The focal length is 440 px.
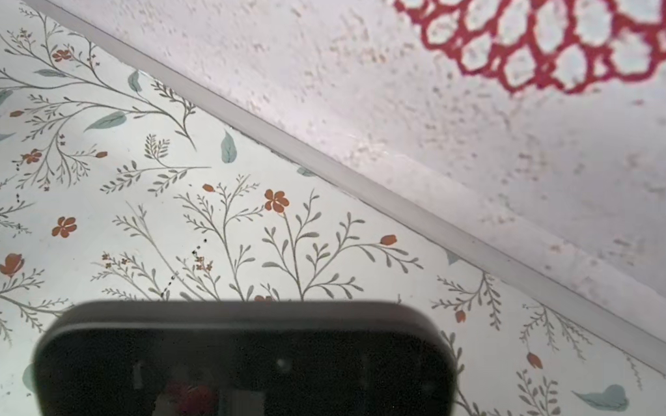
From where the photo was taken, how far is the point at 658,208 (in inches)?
10.79

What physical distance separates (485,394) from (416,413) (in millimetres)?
204

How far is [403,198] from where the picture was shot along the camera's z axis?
1.114ft

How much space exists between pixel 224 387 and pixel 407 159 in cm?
28.4

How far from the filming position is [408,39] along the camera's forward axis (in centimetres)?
28.2

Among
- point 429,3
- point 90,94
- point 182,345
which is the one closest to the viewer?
point 182,345

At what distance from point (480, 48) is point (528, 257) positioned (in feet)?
0.45

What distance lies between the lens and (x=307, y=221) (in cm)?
29.9

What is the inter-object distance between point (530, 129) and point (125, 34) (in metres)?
0.35

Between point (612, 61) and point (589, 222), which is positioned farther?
point (589, 222)

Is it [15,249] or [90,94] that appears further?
[90,94]

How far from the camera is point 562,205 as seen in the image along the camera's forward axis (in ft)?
0.99

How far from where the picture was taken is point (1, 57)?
13.73 inches

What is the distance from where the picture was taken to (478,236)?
333 mm

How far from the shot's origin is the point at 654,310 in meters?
0.31

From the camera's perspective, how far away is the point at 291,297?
0.871 ft

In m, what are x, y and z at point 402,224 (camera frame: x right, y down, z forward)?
(0.043, 0.012, 0.309)

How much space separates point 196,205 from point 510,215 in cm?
21.3

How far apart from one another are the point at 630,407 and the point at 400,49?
227 mm

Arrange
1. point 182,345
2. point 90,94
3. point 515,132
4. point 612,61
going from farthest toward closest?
point 90,94 > point 515,132 > point 612,61 > point 182,345

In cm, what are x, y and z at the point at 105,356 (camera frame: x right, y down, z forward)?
(-3.7, 2.2, 6.3)

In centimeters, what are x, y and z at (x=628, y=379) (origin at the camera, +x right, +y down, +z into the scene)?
(15.9, 9.2, 27.1)

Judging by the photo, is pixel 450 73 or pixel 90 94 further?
pixel 90 94
